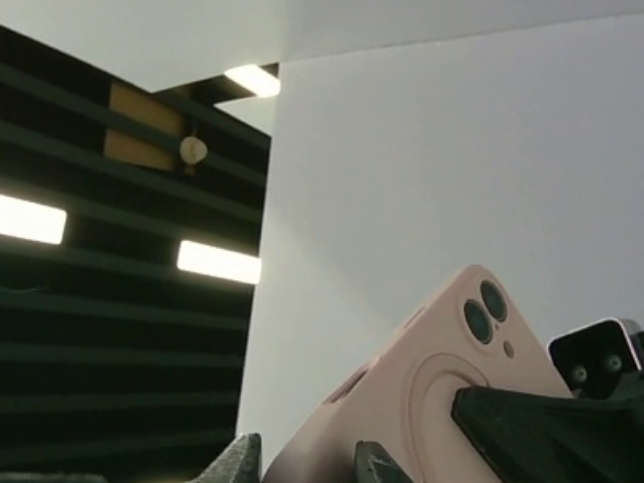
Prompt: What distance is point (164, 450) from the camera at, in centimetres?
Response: 283.1 centimeters

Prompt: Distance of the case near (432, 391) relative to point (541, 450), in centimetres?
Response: 4.6 centimeters

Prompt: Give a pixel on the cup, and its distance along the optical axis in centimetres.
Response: no cup in this image

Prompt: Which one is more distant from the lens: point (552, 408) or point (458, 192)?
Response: point (458, 192)

